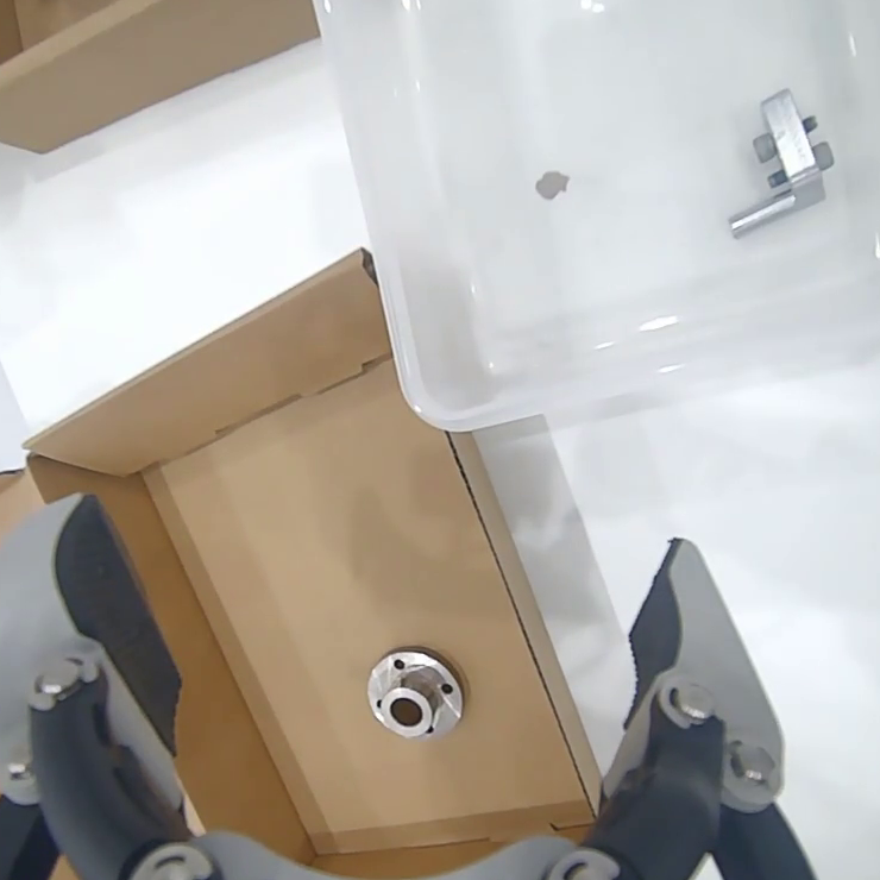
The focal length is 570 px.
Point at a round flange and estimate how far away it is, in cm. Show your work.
Location: (414, 699)
Opposite edges: (403, 648), (427, 737)
Span in pixels = √((427 - 403)² + (737 - 648)²) = 92 px
Real span ≈ 4.8 cm
Depth = focal length × real span / span in pixels = 570 × 4.8 / 92 = 29.7 cm
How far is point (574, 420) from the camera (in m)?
0.266
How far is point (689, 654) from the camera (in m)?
0.092
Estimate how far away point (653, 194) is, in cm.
23.4
